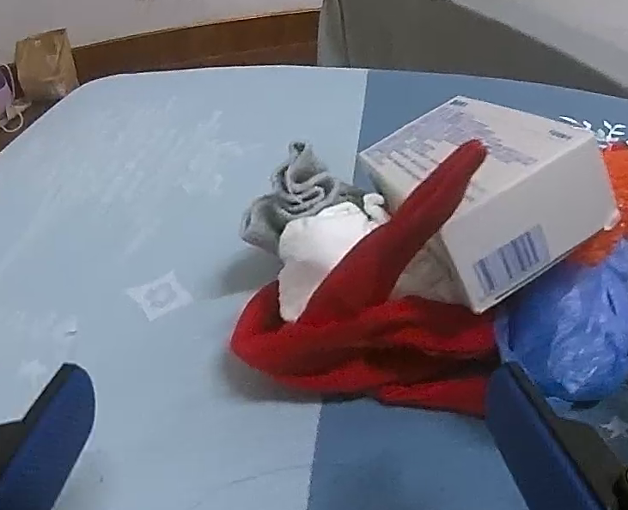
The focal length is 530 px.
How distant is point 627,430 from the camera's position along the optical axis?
0.164 metres

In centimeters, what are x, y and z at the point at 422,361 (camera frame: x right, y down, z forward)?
(3.7, 3.6, 17.3)

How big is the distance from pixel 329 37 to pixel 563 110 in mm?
1359

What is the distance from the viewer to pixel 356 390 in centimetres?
18.3

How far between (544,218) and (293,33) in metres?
2.159

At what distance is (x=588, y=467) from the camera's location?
75mm

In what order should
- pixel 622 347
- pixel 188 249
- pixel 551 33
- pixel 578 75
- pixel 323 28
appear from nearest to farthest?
pixel 622 347
pixel 188 249
pixel 578 75
pixel 551 33
pixel 323 28

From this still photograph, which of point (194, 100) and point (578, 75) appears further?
point (578, 75)

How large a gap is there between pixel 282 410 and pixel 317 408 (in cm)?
1.3

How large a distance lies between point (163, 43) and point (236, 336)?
2040 millimetres

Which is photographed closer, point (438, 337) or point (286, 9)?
point (438, 337)

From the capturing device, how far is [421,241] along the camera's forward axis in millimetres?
136

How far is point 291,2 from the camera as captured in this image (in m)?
2.020

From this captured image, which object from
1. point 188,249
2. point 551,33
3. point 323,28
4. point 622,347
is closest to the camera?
point 622,347

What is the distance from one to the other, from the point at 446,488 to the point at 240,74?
37.5 cm

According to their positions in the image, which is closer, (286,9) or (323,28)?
(323,28)

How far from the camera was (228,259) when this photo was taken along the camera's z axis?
0.818 ft

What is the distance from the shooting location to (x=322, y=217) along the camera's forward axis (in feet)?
0.556

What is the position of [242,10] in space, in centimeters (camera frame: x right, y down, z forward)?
(-28.6, -99.8, 198.4)

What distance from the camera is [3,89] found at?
1.673 meters

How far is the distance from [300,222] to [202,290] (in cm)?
8.0

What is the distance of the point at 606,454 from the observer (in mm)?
78

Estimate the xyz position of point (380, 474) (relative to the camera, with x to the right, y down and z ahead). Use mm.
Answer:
(22, 72, 162)
